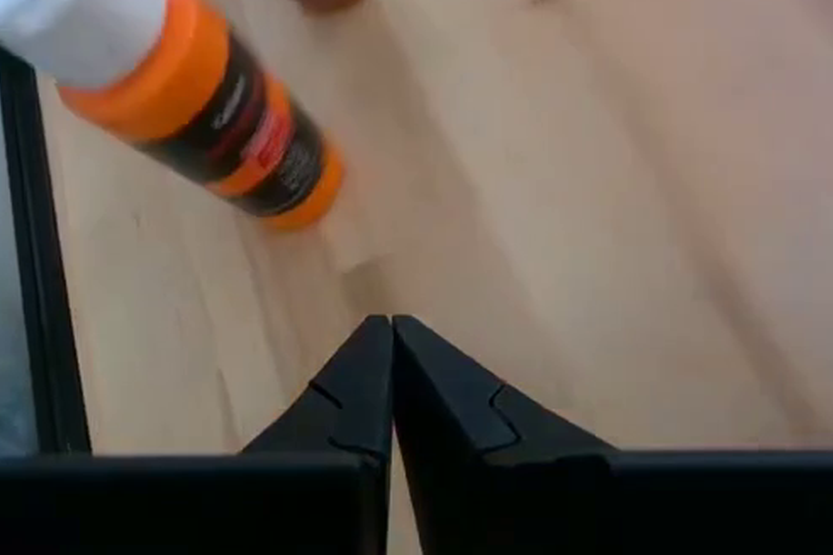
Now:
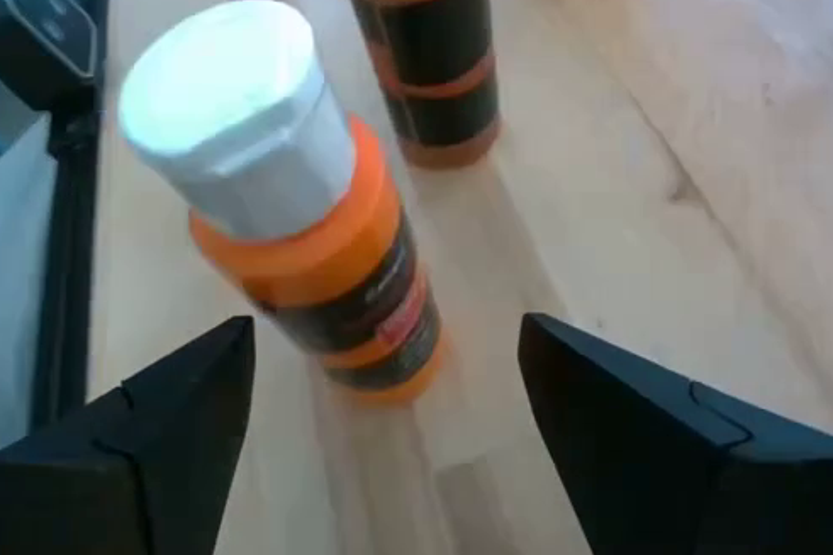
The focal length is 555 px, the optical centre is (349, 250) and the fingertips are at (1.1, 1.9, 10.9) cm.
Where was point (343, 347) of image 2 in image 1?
[222, 174]
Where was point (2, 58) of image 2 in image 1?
out of view
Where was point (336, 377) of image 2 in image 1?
[244, 208]
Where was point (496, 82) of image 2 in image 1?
out of view
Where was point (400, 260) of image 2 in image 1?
[243, 94]
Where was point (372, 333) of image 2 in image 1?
[240, 158]
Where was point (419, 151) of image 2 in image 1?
out of view
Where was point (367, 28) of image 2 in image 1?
out of view
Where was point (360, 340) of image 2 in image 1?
[233, 166]
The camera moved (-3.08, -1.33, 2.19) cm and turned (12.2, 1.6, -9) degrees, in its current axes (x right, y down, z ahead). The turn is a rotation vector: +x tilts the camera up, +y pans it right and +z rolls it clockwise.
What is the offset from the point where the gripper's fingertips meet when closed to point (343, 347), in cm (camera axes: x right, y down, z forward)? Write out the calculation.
In image 1: (222, 174)
Lens distortion: small
Without the rotation = (222, 174) rotated by (-12.2, -1.6, 9) degrees = (211, 272)
Parallax in x = 211 - 343 = -132 px
Pixels from centre = 211 - 349 = -138 px
Depth = (focal length · move right - pixels from centre · move ahead) / parallax = (555 · (-3.08) - (-138) · 2.19) / (-132) = (-1709.4 - (-302.22)) / (-132) = -1407.18 / (-132) = 10.7 cm
Right of the camera = (x - centre x) · depth / focal length = (343 - 349) · 10.7 / 555 = -0.1 cm
Down from the camera = (y - centre y) · depth / focal length = (347 - 250) · 10.7 / 555 = 1.9 cm
From the fingertips = (right, down, depth) - fingertips = (-0.1, 1.9, 10.7) - (1.1, 1.9, 10.9) = (-1.2, 0.0, -0.2) cm
Is that point where the fingertips would close? yes
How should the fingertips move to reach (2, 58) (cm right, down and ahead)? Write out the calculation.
In image 1: out of view, so can't triangulate
Estimated depth ≈ 21.0 cm
Right of the camera ≈ -13.3 cm
Down from the camera ≈ -7.4 cm
From the fingertips = (right, down, depth) - fingertips = (-13.3, -7.4, 21.0) - (1.1, 1.9, 10.9) = (-14.4, -9.3, 10.1) cm
Is that point where the fingertips would close? no
